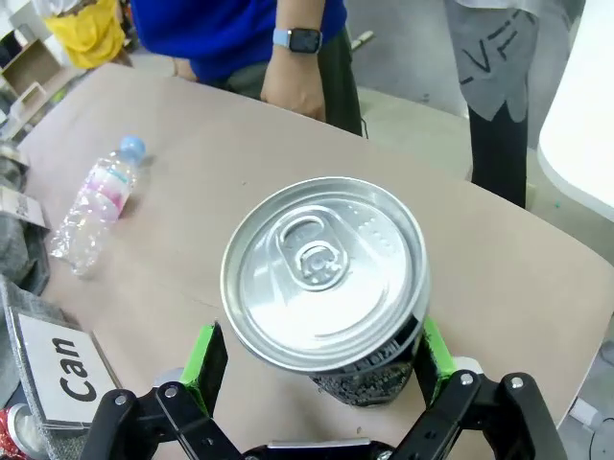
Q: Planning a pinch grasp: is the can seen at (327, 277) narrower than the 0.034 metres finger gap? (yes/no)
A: no
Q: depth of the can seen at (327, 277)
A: about 8.5 centimetres
